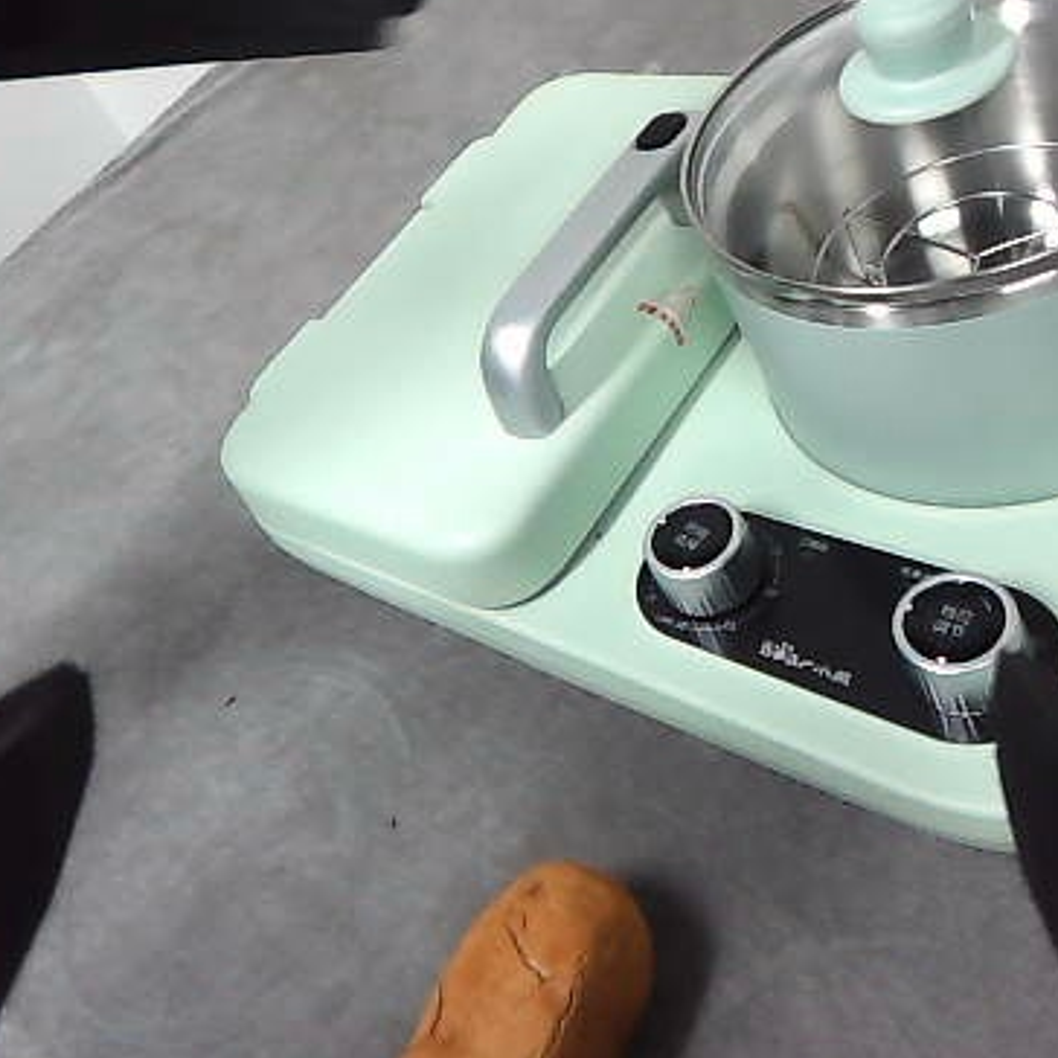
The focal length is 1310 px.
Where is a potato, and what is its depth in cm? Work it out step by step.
Pixel: (539, 995)
Endpoints: (451, 960), (622, 1045)
Size in pixels = √((622 − 451)² + (1045 − 960)²) = 191 px
True size ≈ 5.3 cm
Depth = focal length × true size ÷ size in pixels = 1310 × 5.3 ÷ 191 = 36.4 cm
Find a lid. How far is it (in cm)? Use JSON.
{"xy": [954, 143], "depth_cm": 38.4}
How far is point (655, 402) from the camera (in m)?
0.459
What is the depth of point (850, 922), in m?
0.379
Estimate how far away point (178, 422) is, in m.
0.698
